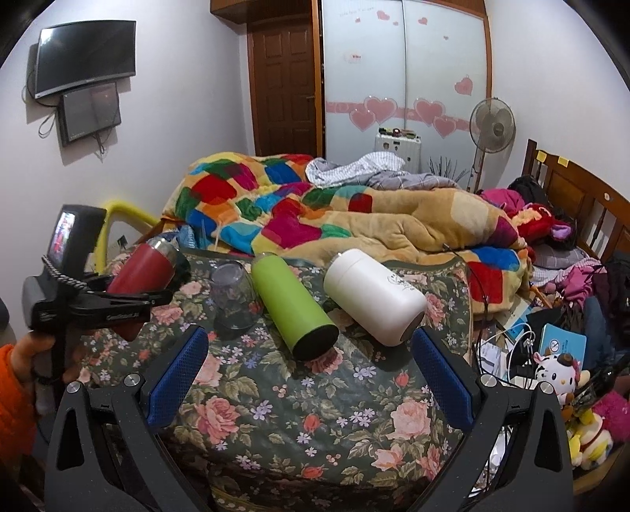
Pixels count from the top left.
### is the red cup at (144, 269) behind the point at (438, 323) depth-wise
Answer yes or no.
no

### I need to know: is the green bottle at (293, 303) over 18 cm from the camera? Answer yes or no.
yes

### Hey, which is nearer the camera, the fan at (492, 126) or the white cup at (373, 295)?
The white cup is in front.

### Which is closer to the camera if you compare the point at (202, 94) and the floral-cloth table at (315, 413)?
Should be the floral-cloth table at (315, 413).

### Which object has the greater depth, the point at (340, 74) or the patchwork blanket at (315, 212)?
The point at (340, 74), it's more distant.

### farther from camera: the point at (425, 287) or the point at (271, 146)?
The point at (271, 146) is further away.

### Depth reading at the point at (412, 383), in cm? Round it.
About 26 cm.

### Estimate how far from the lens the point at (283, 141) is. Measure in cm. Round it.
It's roughly 268 cm from the lens.

